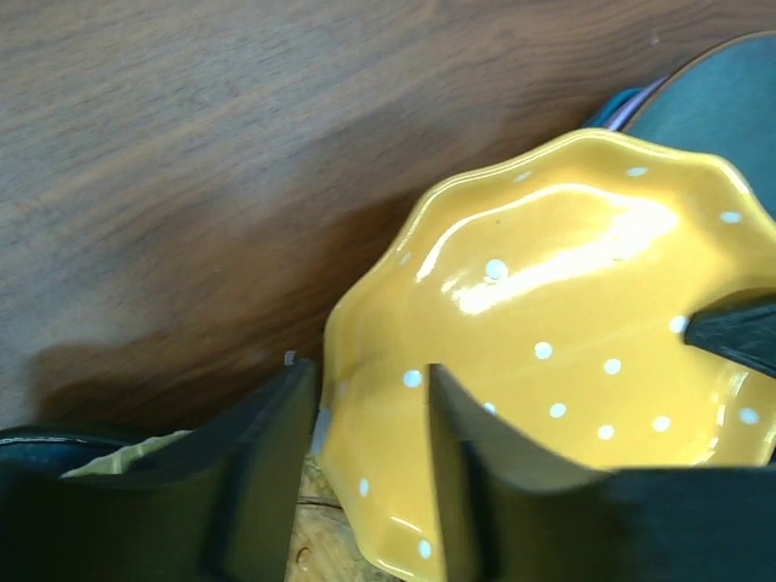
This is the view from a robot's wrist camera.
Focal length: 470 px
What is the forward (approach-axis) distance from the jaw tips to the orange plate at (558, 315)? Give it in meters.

0.032 m

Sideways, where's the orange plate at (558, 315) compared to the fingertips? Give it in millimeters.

Right: 70 mm

